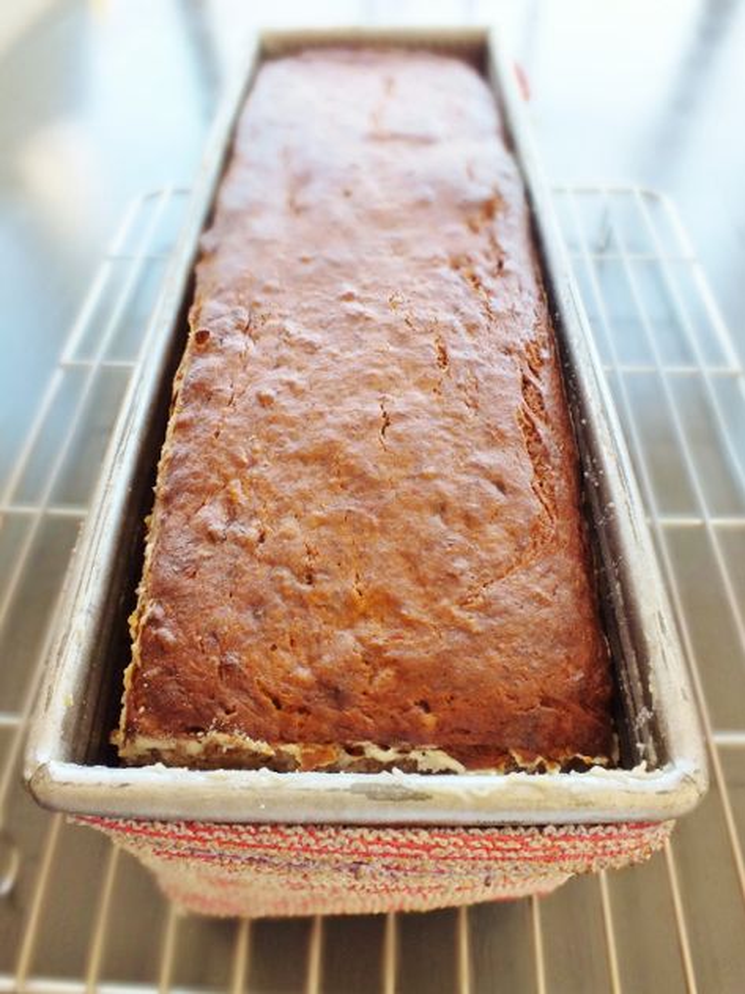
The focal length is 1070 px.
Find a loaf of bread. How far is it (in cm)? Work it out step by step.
Location: (367, 454)
Edges: (367, 769), (374, 51)
Size in pixels = sqrt((374 - 367)^2 + (769 - 51)^2) = 718 px
Real size: about 17.4 cm
Distance = focal length * real size / size in pixels = 1070 * 17.4 / 718 = 25.9 cm
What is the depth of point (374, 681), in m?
0.228
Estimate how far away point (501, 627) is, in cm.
23.3
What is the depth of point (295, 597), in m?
0.237
